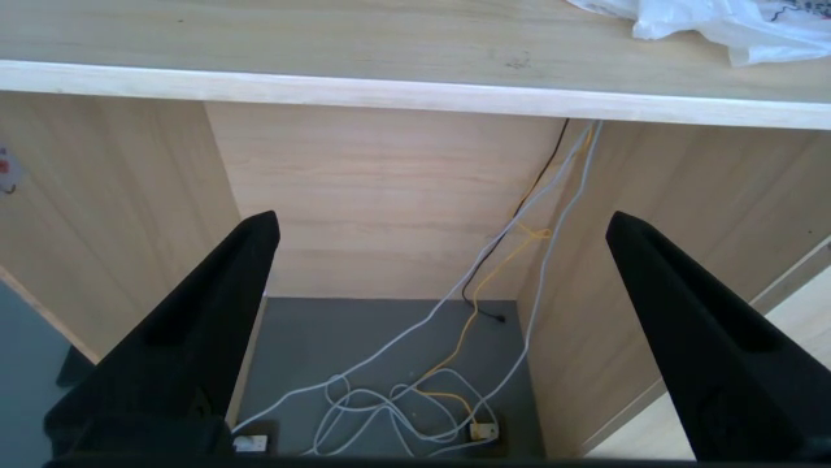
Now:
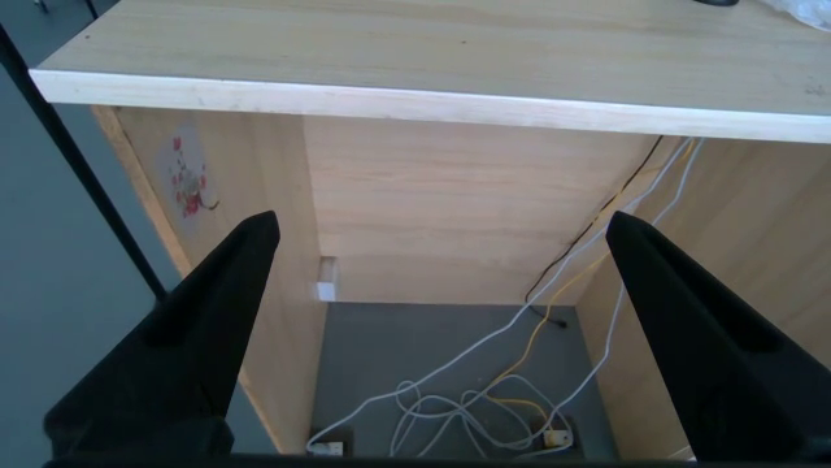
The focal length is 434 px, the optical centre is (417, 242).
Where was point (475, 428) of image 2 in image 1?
[401, 421]
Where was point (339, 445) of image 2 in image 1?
[263, 438]
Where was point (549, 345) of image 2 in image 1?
[485, 339]
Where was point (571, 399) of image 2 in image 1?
[502, 393]
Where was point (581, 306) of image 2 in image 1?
[519, 300]
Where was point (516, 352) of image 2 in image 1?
[450, 347]
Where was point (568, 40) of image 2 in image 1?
[274, 16]
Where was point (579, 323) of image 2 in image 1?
[518, 317]
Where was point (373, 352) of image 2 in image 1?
[307, 346]
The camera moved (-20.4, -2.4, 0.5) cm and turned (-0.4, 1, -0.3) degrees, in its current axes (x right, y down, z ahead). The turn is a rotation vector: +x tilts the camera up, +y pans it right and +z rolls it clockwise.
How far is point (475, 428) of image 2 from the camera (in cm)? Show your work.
Same point in image 1: (401, 421)
Lens distortion: small
With the camera's turn undone = (401, 421) rotated by (0.4, -1, 0.3) degrees = (393, 418)
Disparity in x = 393 − 475 = -82 px
Pixels from centre = 393 − 417 = -24 px
Depth = (focal length × move right − pixels from centre × move ahead) / disparity = (434 × (-20.4) − (-24) × 0.5) / (-82) = (-8853.6 − (-12)) / (-82) = -8841.6 / (-82) = 107.8 cm
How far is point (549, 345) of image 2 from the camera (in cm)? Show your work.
Same point in image 1: (485, 339)
Lens distortion: small
With the camera's turn undone = (485, 339) rotated by (0.4, -1, 0.3) degrees = (477, 336)
Disparity in x = 477 − 549 = -72 px
Pixels from centre = 477 − 417 = 60 px
Depth = (focal length × move right − pixels from centre × move ahead) / disparity = (434 × (-20.4) − 60 × 0.5) / (-72) = (-8853.6 − 30) / (-72) = -8883.6 / (-72) = 123.4 cm
